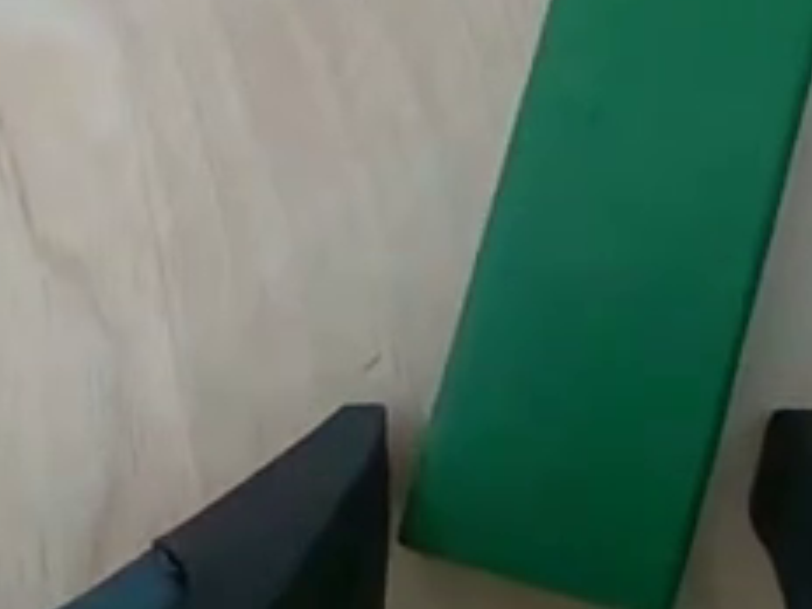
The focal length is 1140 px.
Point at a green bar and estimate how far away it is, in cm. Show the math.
Location: (635, 180)
Endpoints: (509, 147), (776, 219)
Size in the image = sqrt((776 - 509)^2 + (219 - 147)^2) = 277 px
True size: about 2.4 cm
Distance = focal length * true size / size in the image = 1140 * 2.4 / 277 = 9.9 cm
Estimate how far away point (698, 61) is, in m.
0.099
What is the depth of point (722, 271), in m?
0.097
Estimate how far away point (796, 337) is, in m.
0.106
